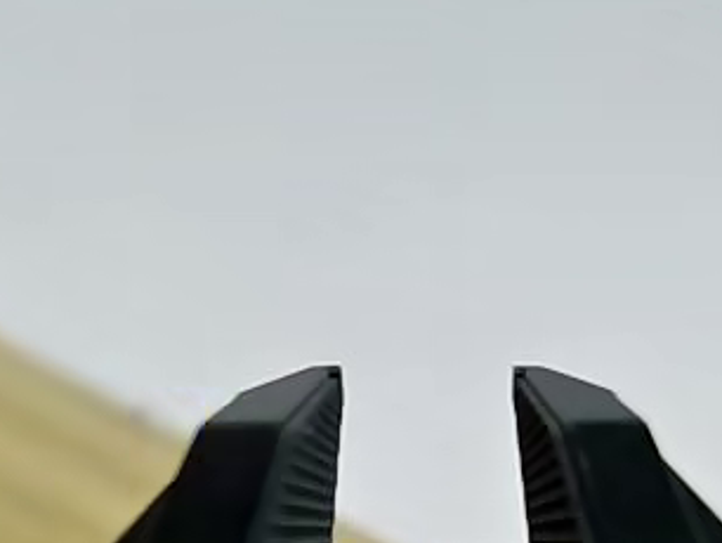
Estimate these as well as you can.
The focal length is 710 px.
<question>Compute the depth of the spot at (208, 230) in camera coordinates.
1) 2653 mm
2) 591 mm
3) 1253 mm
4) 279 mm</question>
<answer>2) 591 mm</answer>
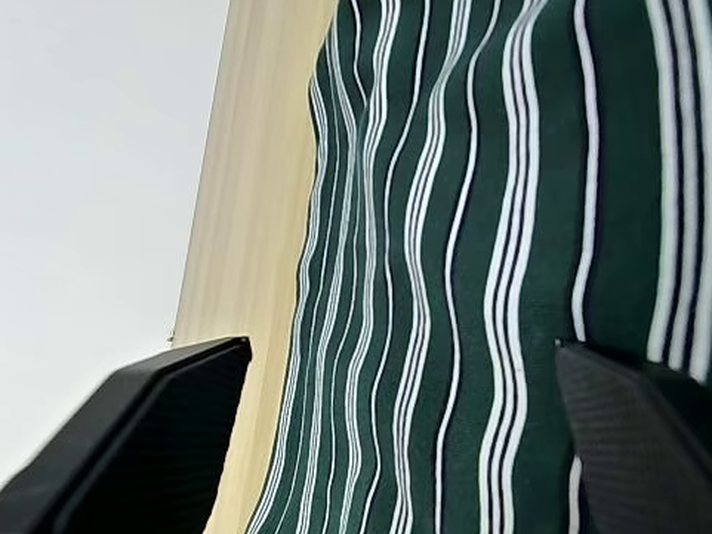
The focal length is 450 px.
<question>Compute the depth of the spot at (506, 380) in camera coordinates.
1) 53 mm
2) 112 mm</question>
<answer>2) 112 mm</answer>
